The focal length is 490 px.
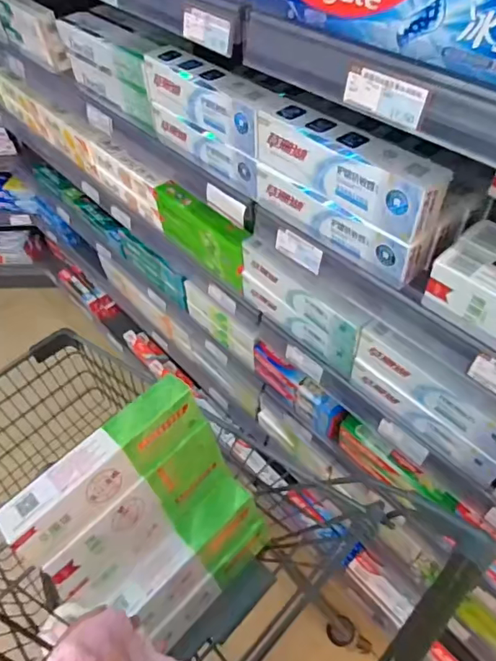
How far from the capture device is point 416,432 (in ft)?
2.177

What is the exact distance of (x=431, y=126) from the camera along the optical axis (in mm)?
379

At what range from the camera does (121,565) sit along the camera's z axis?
58.6cm

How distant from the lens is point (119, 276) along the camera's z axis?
1.419m

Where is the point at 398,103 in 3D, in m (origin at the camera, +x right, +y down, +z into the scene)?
(0.119, -0.179, 0.387)

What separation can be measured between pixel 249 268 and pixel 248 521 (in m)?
0.378

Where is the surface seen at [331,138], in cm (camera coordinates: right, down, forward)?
(8.4, -19.3, 49.3)

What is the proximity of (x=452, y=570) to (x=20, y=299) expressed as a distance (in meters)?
1.990

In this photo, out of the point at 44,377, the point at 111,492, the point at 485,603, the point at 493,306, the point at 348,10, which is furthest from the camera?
the point at 44,377

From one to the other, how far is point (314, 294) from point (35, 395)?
2.237 feet

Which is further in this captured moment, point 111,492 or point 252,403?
point 252,403

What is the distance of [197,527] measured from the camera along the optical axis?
2.078ft

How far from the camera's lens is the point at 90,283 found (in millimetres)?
1723

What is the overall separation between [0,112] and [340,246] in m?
1.269

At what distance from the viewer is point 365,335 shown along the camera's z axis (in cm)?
63.6

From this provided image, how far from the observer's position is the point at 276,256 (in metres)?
0.679

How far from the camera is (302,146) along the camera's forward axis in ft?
1.697

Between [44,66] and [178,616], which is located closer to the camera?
[178,616]

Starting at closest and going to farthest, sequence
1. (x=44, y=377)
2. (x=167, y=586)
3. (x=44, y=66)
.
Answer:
1. (x=167, y=586)
2. (x=44, y=66)
3. (x=44, y=377)

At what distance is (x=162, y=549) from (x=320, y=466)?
0.520m

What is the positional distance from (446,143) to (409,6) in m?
0.099

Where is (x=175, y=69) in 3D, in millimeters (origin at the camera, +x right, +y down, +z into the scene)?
(-92, -334, 627)

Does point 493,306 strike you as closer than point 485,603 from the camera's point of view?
Yes
